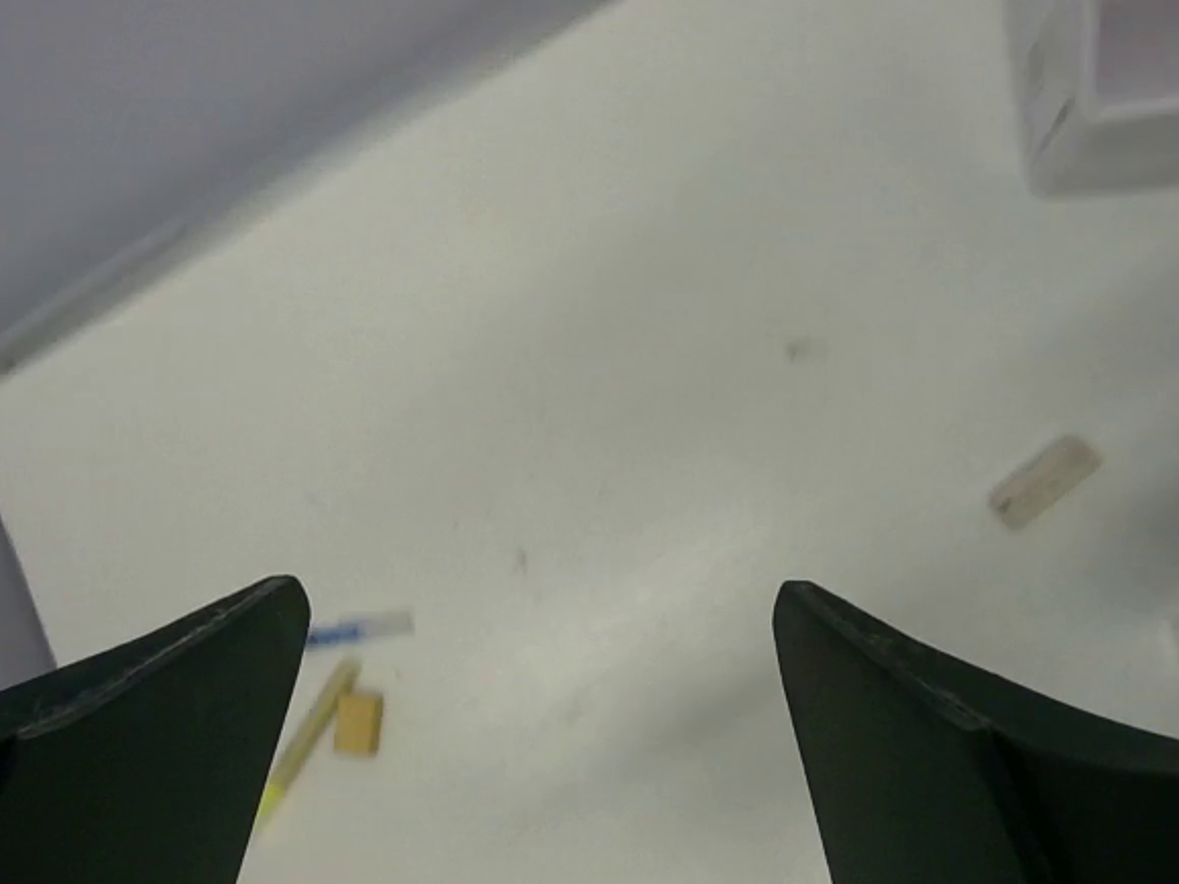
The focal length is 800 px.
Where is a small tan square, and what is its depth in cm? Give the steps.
Pixel: (359, 722)
Endpoints: (355, 755), (362, 692)
Span in the image = sqrt((362 - 355)^2 + (755 - 692)^2) = 63 px
Physical span: about 3.4 cm
Distance from the camera = focal length * physical span / span in the image = 800 * 3.4 / 63 = 43.2 cm
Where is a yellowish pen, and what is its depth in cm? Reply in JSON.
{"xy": [341, 681], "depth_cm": 44.8}
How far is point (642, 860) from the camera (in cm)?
40.8
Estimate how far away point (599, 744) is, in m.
0.422
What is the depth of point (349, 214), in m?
0.507
